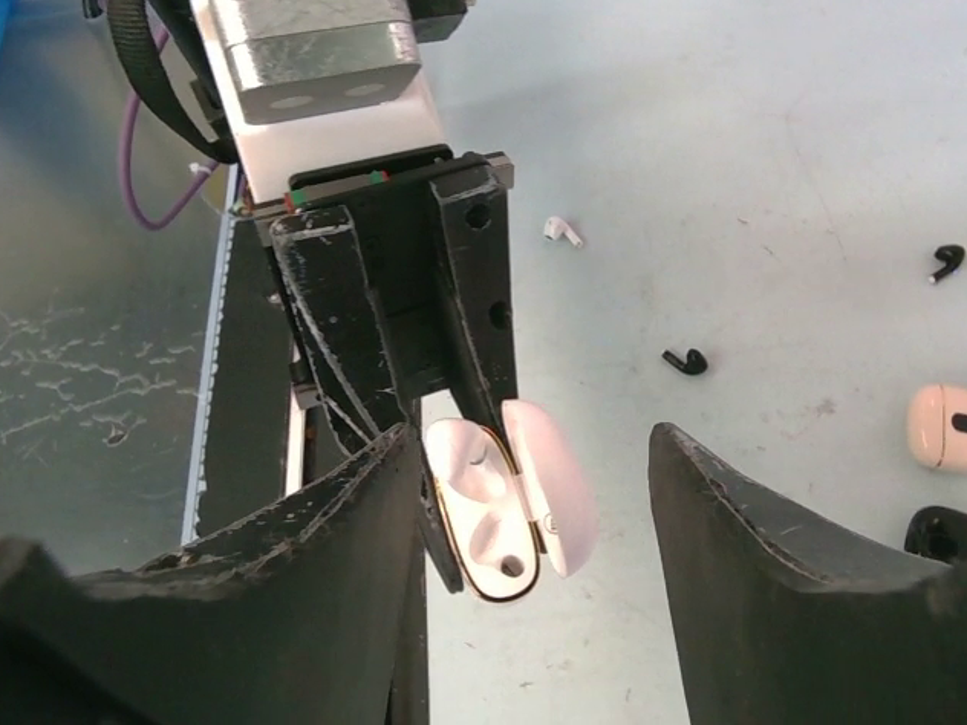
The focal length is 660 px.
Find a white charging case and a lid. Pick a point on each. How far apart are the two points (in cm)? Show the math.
White charging case: pixel (517, 503), depth ≈ 19.0 cm
Lid: pixel (559, 496), depth ≈ 17.6 cm
Difference in the image plane ≈ 1.2 cm
Depth difference = 19.0 − 17.6 = 1.4 cm
Distance = √(difference in the image plane² + depth difference²) = √(1.2² + 1.4²) = 1.8 cm
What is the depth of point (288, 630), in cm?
7.3
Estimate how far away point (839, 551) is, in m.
0.076
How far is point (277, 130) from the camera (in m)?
0.179
